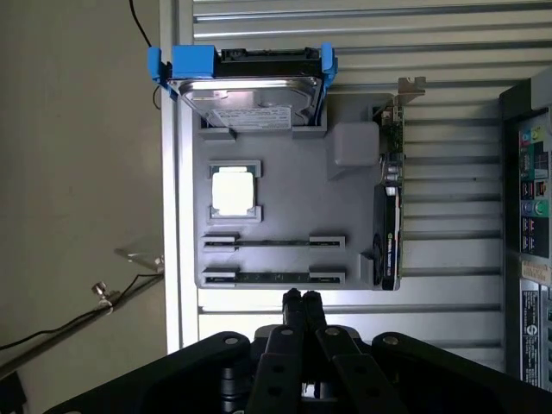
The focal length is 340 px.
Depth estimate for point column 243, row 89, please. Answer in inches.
8.7 inches
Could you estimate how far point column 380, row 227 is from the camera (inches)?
11.7 inches
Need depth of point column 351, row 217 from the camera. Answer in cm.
35.4 centimeters
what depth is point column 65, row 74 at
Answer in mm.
1277 millimeters
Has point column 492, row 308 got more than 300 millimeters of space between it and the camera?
Yes
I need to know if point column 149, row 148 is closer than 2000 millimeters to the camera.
Yes
